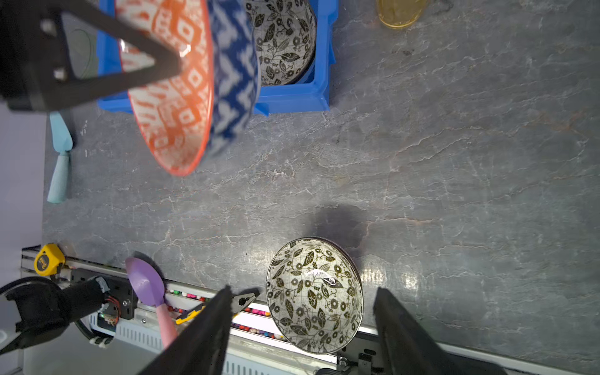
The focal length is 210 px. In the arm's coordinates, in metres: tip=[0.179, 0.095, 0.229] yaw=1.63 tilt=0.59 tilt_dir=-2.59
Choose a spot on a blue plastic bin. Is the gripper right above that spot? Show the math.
Blue plastic bin: at (305, 97)
Spot straight below the gripper: (347, 225)
Error right in the image ≈ -0.035 m
Error up in the image ≈ 0.143 m
Image right, in the arm's axes = (cos(yaw), sin(yaw)) = (cos(1.63), sin(1.63)) = (-0.059, 0.998)
Image up, in the arm's axes = (-sin(yaw), cos(yaw)) = (-0.998, -0.059)
Move = error right × image right + error up × image up = -0.035 × (-0.059, 0.998) + 0.143 × (-0.998, -0.059) = (-0.141, -0.043) m
Goal = tip + move = (0.179, 0.095) + (-0.141, -0.043) = (0.038, 0.052) m
Length of the move = √((-0.141)² + (-0.043)²) = 0.147 m
Lined up (within 0.02 m)? 0.147 ≥ 0.02, so no
